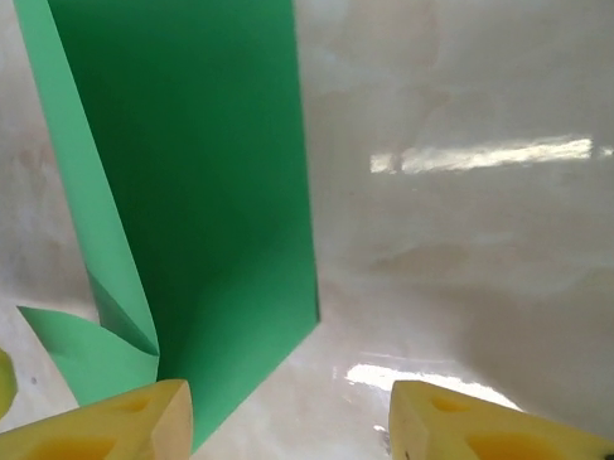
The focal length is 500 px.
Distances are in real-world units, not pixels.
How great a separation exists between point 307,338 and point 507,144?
0.222ft

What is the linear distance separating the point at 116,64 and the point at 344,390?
11.6 cm

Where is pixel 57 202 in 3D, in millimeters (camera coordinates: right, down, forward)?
(-95, -11, 184)

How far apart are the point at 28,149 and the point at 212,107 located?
103 mm

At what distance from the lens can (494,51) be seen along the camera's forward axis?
92 millimetres

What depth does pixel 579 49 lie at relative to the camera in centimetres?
8.5

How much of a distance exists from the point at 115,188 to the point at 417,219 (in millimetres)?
101

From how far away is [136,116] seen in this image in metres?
0.147

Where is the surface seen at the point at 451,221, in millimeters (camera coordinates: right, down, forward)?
(30, -2, 103)

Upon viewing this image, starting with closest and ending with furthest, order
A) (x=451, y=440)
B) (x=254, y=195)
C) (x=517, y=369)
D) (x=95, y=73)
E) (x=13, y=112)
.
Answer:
(x=451, y=440), (x=517, y=369), (x=254, y=195), (x=95, y=73), (x=13, y=112)

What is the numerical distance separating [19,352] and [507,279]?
0.712 feet

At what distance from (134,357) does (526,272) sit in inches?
5.19

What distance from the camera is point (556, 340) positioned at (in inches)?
3.75

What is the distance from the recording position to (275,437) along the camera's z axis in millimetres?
141

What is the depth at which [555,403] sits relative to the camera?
0.098m

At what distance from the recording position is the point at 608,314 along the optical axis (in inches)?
3.53

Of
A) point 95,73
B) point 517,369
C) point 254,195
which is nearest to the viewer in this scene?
point 517,369

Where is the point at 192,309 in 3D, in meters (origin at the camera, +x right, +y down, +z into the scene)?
(-0.035, 0.024, 0.149)

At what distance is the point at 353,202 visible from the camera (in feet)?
0.375

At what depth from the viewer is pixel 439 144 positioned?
101 mm

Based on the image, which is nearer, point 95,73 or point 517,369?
point 517,369

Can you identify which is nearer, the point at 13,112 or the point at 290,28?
the point at 290,28

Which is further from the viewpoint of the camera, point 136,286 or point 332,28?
point 136,286
